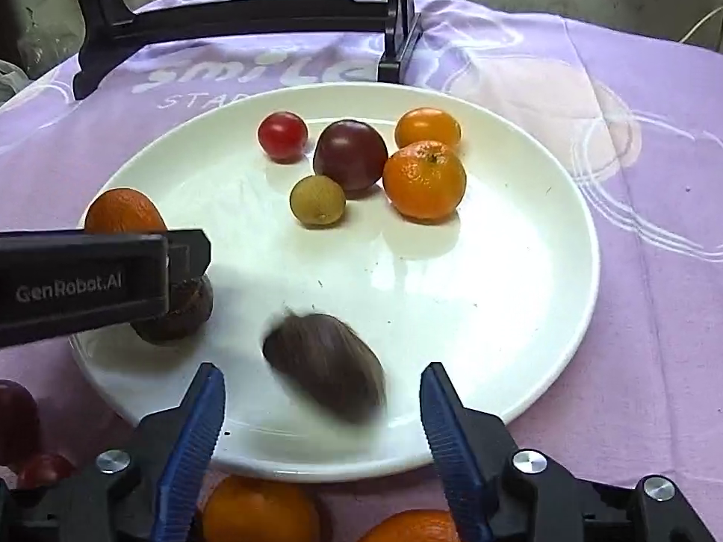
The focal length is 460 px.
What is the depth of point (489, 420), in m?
0.09
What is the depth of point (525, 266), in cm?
20.4
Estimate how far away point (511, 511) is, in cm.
6.7
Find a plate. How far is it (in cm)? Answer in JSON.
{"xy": [545, 316], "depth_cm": 17.5}
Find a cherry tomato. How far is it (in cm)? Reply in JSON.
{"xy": [283, 136], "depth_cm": 27.4}
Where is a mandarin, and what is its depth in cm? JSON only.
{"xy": [423, 181], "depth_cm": 22.1}
